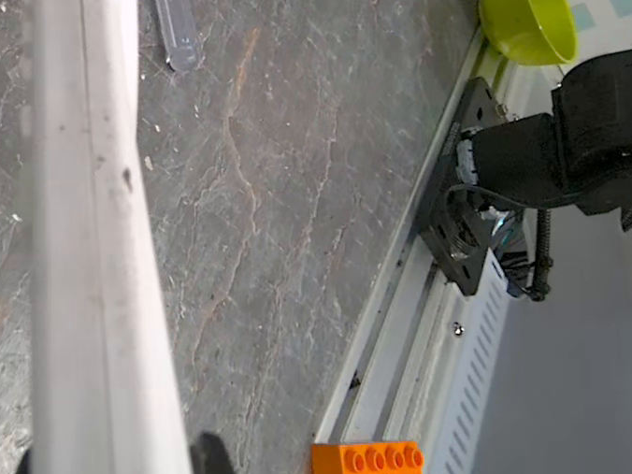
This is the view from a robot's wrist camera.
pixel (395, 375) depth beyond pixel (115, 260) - 364 millimetres.
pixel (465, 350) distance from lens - 503 millimetres.
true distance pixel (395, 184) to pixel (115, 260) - 418 millimetres.
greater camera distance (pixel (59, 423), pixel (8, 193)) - Pixel (8, 193).
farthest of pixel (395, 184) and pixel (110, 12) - Pixel (395, 184).
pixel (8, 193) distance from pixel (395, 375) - 275 millimetres.
